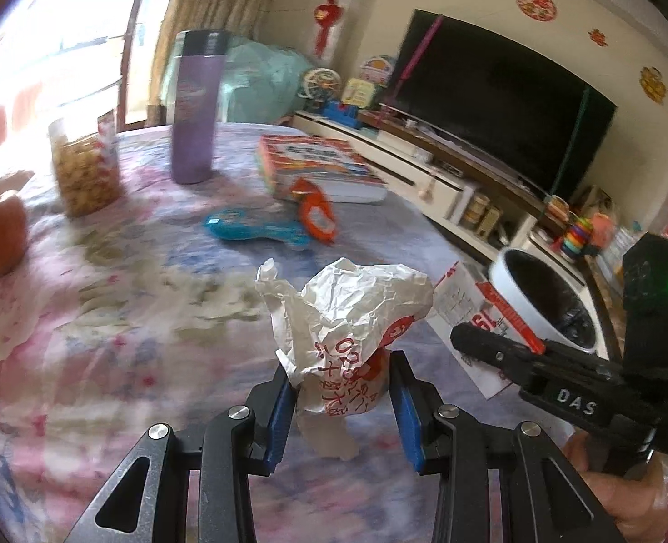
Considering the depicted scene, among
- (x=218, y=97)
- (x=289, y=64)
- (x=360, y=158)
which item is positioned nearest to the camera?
(x=218, y=97)

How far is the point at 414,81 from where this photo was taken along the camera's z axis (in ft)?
3.964

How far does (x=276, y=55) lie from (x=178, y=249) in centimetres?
181.9

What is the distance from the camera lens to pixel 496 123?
3.514 feet

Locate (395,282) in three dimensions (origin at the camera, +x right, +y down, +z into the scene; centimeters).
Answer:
(2.2, 0.4, 9.8)

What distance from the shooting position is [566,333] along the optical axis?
0.312 m

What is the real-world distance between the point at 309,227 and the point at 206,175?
0.497 feet

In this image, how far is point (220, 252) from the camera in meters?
0.213

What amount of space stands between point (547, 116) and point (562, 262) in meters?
0.703

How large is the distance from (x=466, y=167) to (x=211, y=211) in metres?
1.221

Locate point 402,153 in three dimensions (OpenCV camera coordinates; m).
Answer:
(0.339, -0.595, 1.297)

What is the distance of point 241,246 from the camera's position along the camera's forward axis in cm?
22.5

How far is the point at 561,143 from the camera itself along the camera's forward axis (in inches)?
35.03

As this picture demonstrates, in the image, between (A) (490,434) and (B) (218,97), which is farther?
(B) (218,97)

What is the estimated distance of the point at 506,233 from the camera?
4.250 ft

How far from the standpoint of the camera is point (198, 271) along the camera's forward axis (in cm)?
19.2

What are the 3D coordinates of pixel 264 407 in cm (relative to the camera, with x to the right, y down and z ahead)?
(-2.2, 4.1, 7.7)

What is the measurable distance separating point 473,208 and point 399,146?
481mm

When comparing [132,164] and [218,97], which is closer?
[218,97]

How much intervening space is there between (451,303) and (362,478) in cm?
11.6

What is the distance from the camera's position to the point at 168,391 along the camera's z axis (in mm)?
124

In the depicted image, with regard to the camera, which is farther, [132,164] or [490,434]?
[132,164]

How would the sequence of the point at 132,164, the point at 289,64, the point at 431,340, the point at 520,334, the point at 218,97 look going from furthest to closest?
the point at 289,64 > the point at 132,164 > the point at 218,97 > the point at 431,340 > the point at 520,334
